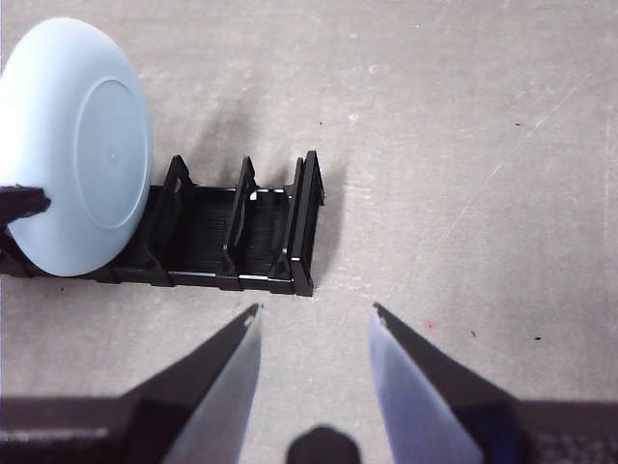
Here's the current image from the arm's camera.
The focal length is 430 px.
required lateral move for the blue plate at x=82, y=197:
left
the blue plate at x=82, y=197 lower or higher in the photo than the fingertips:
higher
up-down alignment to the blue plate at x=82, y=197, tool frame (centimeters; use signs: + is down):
2.0
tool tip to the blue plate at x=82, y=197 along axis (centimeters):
20.0
